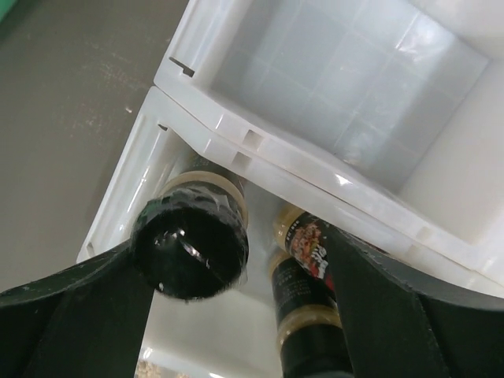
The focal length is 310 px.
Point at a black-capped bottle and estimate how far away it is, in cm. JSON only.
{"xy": [190, 243], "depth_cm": 10.1}
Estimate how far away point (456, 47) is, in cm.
18.6
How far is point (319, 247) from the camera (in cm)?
16.2
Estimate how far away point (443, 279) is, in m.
0.146
